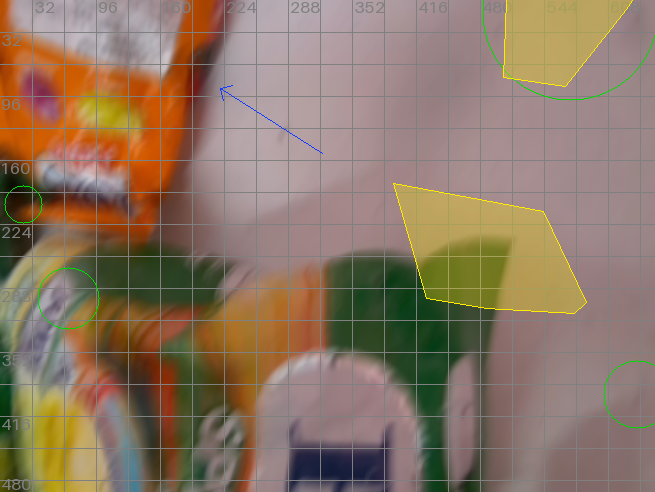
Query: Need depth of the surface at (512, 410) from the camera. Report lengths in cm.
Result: 10.4
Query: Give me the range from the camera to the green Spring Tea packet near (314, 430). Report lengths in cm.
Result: 7.9
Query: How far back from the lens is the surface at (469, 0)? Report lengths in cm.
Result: 11.1
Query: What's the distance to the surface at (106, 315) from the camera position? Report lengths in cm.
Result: 10.5
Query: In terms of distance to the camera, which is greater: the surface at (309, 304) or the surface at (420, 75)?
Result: surface at (420, 75)
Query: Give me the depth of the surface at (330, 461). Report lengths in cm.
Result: 7.7
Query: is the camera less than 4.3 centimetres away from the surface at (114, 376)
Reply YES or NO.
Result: NO
